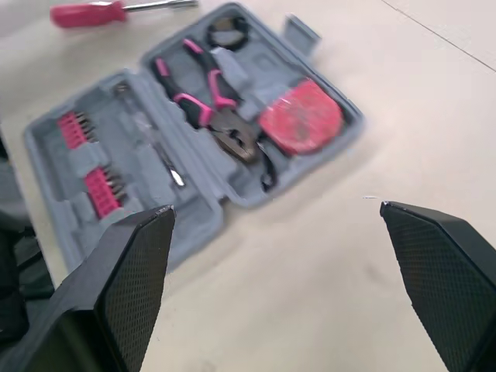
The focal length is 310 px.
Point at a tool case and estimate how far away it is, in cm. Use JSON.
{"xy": [271, 63], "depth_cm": 28.1}
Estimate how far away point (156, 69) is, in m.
0.292
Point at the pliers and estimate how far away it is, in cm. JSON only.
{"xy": [235, 136], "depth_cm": 24.7}
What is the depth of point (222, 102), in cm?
25.7
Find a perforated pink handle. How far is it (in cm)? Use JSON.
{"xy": [90, 15], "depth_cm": 35.2}
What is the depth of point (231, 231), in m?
0.232
